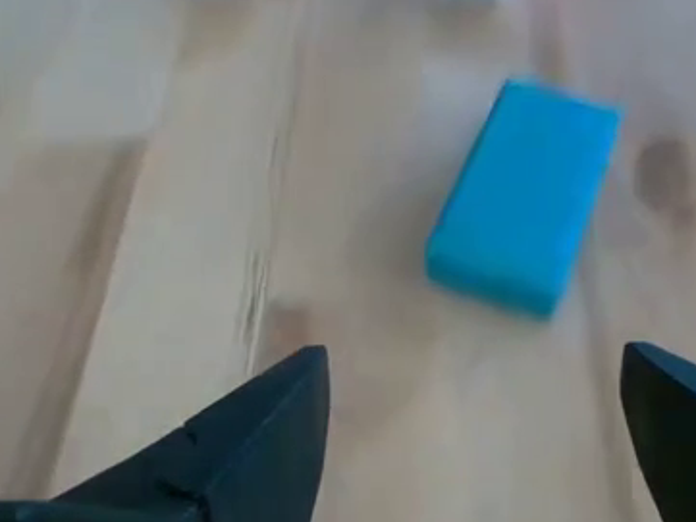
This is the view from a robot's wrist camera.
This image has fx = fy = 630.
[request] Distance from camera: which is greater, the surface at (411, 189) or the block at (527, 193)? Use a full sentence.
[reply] Of the surface at (411, 189) and the block at (527, 193), the more distant from the viewpoint is the surface at (411, 189).
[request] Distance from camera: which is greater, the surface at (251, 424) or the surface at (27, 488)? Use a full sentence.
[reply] Of the surface at (251, 424) and the surface at (27, 488), the more distant from the viewpoint is the surface at (27, 488).
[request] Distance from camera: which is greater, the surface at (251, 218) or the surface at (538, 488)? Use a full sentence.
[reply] Of the surface at (251, 218) and the surface at (538, 488), the more distant from the viewpoint is the surface at (251, 218).
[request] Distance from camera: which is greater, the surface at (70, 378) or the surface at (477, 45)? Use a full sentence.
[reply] Of the surface at (70, 378) and the surface at (477, 45), the more distant from the viewpoint is the surface at (477, 45).
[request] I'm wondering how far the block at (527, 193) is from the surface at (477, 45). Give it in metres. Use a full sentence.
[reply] The estimated distance from the block at (527, 193) to the surface at (477, 45) is 0.077 m.
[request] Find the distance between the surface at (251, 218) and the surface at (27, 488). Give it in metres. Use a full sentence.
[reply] The 3D distance between the surface at (251, 218) and the surface at (27, 488) comes to 0.084 m.
